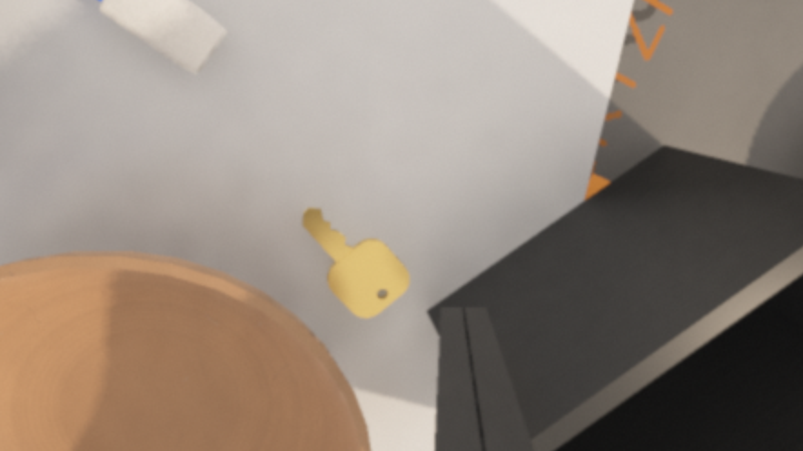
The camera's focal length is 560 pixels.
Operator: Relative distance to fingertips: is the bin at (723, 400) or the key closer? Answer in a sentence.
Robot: Of the bin and the key, the manipulator's fingertips sit nearer to the key.
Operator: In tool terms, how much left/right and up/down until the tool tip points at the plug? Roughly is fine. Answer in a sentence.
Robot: To point right at the plug, I need to shift 8 centimeters to the left and 7 centimeters up.
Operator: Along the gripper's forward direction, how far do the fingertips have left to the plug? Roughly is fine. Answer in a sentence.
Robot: The forward offset of the plug from the gripper's fingertips along the approach axis is 6 centimeters.
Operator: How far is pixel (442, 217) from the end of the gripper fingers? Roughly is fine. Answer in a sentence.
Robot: Pixel (442, 217) sits 7 centimeters from the gripper's fingertips.
